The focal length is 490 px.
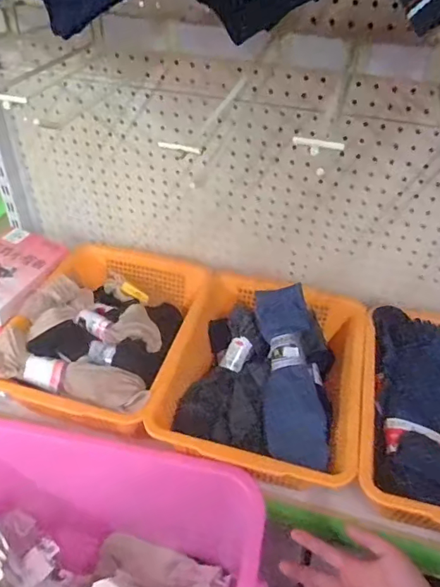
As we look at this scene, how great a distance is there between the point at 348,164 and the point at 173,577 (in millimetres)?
732

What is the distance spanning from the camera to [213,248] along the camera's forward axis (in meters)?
0.981

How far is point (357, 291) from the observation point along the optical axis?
94.0 centimetres

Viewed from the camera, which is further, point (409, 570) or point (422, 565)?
point (422, 565)

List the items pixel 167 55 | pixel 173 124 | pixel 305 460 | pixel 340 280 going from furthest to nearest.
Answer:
pixel 340 280
pixel 173 124
pixel 167 55
pixel 305 460

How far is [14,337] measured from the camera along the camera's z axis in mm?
742

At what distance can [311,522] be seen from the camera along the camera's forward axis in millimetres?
718

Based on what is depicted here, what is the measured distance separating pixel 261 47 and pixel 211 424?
547 millimetres

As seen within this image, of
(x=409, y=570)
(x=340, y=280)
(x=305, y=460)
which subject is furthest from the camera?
(x=340, y=280)

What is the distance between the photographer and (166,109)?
817 mm

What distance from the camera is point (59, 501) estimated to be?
0.863m

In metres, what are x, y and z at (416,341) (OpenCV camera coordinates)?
(0.320, 0.078, 0.800)

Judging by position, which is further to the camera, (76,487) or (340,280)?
(340,280)

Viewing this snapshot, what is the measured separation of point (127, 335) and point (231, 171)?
0.334m

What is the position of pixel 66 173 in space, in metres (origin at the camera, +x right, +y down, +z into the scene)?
(-0.301, -0.234, 0.956)

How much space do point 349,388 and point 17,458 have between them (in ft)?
1.825

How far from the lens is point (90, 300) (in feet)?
2.840

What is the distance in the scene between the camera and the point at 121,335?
0.806m

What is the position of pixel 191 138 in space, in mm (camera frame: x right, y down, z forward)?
(-49, -262, 836)

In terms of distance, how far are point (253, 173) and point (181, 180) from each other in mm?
135

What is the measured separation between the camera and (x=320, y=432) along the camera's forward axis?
27.75 inches

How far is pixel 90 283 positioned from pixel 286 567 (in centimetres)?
63.0

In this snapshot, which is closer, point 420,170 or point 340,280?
point 420,170
